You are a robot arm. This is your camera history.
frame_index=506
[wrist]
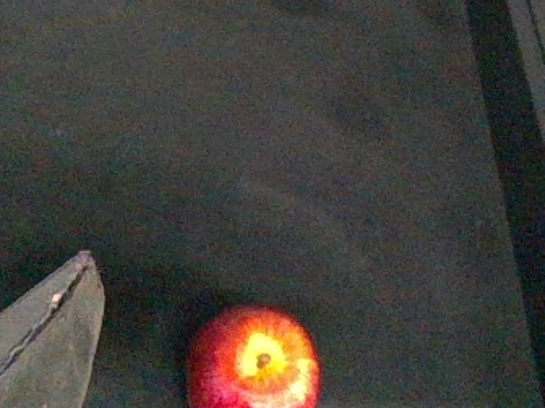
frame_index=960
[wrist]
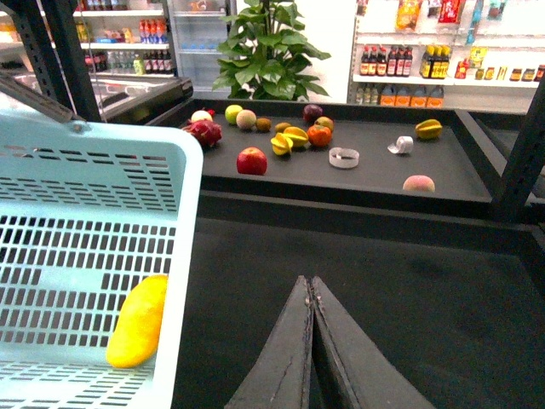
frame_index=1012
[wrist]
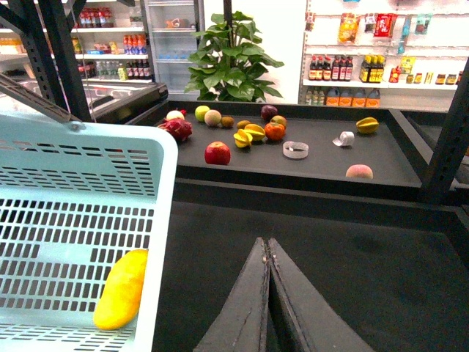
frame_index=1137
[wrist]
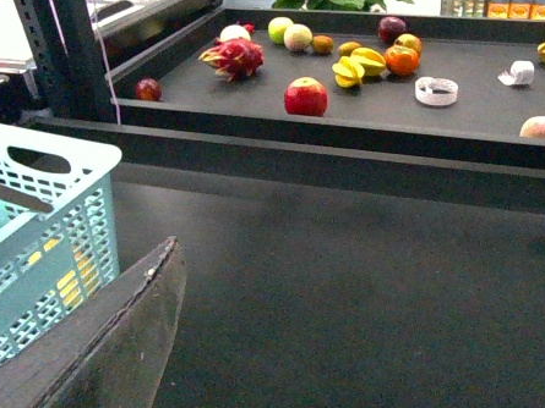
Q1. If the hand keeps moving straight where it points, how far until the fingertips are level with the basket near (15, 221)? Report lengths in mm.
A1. 253

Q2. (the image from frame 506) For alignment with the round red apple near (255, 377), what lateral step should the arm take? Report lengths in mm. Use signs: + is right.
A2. -35

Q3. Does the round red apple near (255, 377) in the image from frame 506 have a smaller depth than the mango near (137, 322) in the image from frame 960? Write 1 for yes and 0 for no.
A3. 1

